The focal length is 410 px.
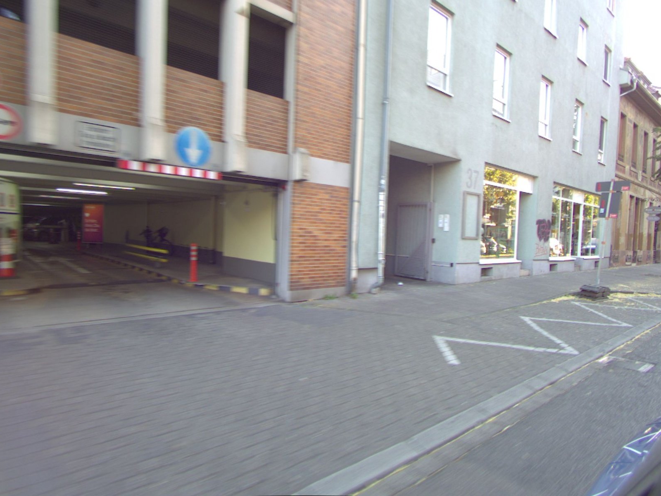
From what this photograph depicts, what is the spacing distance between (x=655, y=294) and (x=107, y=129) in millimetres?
14079

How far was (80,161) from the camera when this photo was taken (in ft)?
17.4

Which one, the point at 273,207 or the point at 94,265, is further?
the point at 94,265

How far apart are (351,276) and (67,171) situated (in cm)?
629

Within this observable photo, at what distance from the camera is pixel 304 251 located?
7.57 meters

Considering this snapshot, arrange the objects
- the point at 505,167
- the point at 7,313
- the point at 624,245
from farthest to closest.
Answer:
the point at 624,245 > the point at 505,167 > the point at 7,313

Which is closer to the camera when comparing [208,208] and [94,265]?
[94,265]

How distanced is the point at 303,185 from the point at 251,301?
2.21 metres

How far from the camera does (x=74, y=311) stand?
562cm

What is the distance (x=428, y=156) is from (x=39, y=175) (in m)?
9.41

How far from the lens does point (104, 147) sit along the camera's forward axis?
520cm

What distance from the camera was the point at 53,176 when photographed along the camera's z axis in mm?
9193

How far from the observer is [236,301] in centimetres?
706

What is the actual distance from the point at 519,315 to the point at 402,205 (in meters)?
5.28

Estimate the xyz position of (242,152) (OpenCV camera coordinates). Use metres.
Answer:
(-1.38, -1.44, 6.35)

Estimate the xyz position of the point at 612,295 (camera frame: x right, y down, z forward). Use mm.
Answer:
(7311, 1184, 11119)

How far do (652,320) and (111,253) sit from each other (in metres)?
15.3

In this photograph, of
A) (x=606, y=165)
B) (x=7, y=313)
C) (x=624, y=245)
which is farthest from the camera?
(x=624, y=245)

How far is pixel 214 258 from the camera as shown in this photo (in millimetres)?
12477

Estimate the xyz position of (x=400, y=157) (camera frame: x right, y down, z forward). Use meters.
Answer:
(2.06, -2.60, 12.38)

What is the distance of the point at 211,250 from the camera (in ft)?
40.7

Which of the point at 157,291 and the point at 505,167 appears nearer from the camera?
the point at 157,291

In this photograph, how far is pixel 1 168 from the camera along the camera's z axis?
296 inches
